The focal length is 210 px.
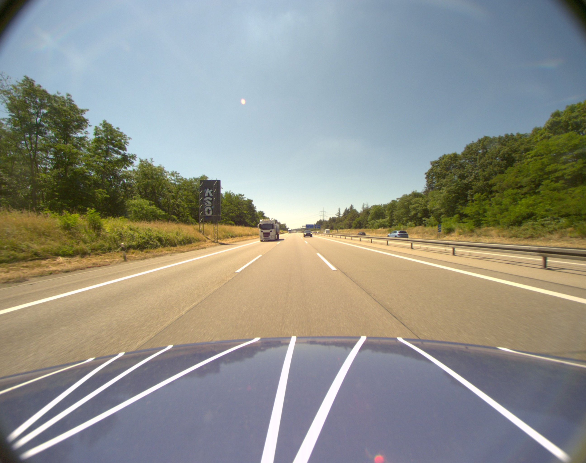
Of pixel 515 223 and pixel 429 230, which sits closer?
pixel 515 223

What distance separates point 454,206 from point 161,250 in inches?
2298

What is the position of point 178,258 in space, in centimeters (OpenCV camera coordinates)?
(-811, 170, 1447)

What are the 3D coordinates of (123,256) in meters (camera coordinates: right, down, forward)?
(-10.97, 1.45, 13.20)

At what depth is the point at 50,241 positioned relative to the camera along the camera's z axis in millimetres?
10953

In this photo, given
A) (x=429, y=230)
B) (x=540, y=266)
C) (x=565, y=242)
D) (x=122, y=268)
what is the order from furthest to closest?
(x=429, y=230) > (x=565, y=242) > (x=122, y=268) > (x=540, y=266)

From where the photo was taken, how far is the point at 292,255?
13643mm

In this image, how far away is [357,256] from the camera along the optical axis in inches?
489

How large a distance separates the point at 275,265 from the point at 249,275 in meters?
2.21

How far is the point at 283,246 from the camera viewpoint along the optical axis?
22.0 metres

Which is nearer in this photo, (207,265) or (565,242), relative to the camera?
(207,265)

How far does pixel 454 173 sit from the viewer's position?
51705 millimetres

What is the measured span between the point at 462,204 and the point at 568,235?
27.7 metres

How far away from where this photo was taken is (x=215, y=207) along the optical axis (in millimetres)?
29981

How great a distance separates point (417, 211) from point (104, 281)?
2959 inches

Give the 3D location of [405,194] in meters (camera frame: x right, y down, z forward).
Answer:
(39.61, -13.93, 72.99)

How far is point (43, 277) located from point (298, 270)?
33.4 feet

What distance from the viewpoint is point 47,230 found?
443 inches

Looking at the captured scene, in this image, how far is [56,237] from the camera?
1138 cm

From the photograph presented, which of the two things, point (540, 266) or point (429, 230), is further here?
point (429, 230)

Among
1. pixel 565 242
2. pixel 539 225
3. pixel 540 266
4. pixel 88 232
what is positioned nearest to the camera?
pixel 540 266

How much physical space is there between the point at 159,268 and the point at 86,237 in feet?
21.5

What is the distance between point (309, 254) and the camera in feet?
46.2
